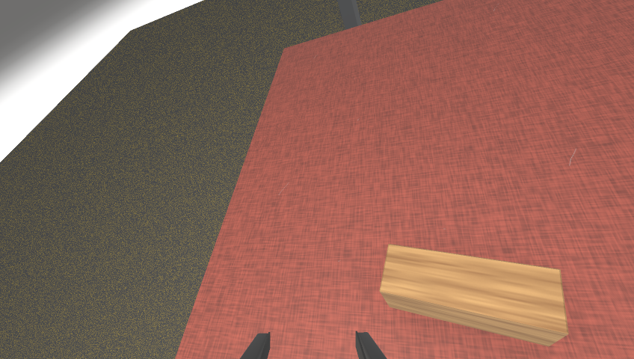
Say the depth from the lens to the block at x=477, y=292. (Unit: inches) about 7.4 in
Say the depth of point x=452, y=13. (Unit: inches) about 18.5 in
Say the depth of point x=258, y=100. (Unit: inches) about 81.5 in
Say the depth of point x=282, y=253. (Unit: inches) about 12.4 in
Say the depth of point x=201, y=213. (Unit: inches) about 61.9 in
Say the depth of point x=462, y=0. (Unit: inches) about 19.0 in
